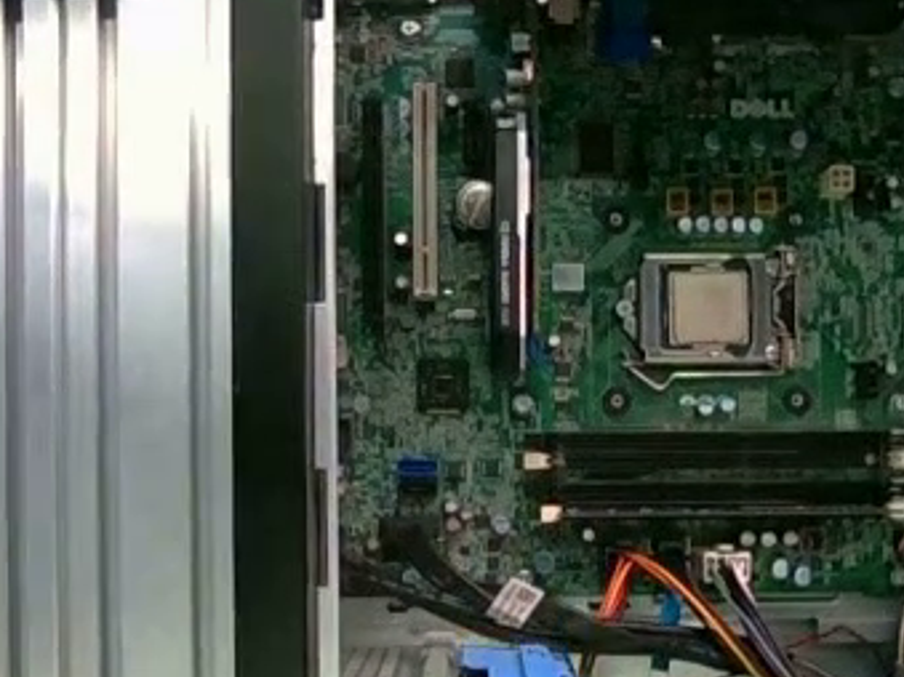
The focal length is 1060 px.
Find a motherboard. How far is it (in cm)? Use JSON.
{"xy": [628, 270], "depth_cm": 43.3}
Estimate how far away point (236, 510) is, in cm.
27.7
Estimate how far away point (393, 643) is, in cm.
44.0
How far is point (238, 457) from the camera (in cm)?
27.6
